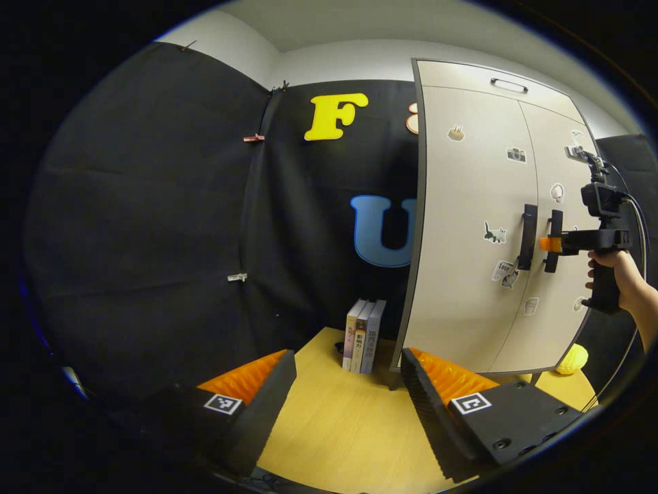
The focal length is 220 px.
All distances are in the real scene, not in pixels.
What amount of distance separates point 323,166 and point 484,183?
2.175ft

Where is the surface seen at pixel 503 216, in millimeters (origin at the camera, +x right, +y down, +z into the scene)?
(349, -72, 336)

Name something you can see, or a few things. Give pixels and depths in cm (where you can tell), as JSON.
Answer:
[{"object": "wooden table", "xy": [335, 425]}, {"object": "top drawer handle", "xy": [508, 85]}, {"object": "beige shoe cabinet", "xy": [479, 171], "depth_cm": 34.5}]

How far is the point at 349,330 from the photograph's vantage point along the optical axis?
60.3 cm

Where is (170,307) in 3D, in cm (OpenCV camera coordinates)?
(-56.7, 23.7, 59.9)

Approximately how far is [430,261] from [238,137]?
0.908m

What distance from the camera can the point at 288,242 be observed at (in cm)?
94.5

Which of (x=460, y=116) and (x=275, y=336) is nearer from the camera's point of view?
(x=460, y=116)

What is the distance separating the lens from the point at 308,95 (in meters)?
0.839

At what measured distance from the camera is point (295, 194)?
89.5cm

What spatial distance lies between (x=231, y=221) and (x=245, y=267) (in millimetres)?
247

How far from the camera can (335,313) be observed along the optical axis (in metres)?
0.956

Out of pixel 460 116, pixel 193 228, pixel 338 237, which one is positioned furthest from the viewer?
pixel 338 237

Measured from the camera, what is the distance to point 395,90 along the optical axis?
0.728 m

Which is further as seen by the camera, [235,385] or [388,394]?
[388,394]

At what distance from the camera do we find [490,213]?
347 millimetres

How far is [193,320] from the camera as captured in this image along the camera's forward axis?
0.688 m

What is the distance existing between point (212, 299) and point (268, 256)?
13.12 inches
